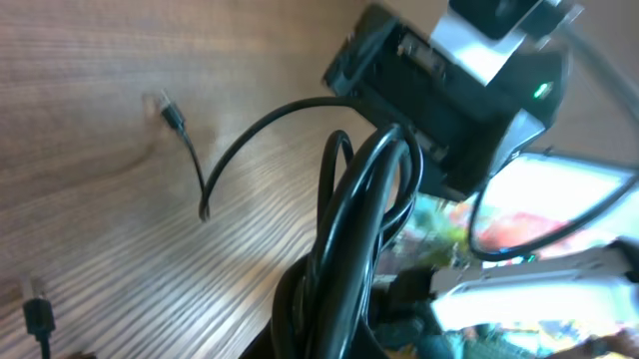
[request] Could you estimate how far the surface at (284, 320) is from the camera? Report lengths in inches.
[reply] around 3 in
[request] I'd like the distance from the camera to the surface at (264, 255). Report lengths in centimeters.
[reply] around 37 cm
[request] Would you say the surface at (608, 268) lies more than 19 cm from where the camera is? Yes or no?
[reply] yes
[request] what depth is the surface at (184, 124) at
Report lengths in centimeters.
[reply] around 28 cm
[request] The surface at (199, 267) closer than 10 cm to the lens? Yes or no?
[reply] no
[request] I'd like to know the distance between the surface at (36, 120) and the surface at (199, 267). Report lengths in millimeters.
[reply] around 159 mm
